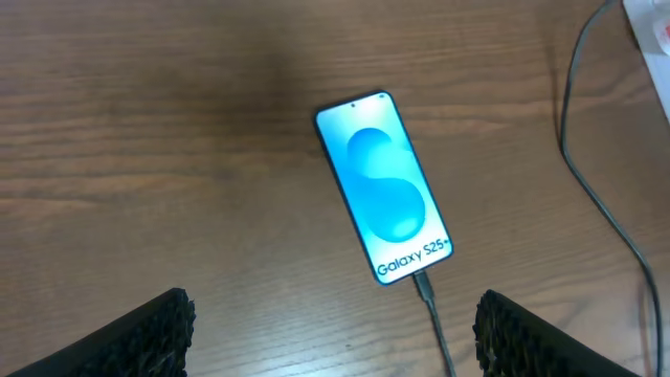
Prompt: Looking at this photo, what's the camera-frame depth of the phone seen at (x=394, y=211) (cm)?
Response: 28.8

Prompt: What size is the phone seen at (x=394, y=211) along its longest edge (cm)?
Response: 15.5

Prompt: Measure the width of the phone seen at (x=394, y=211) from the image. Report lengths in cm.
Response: 7.5

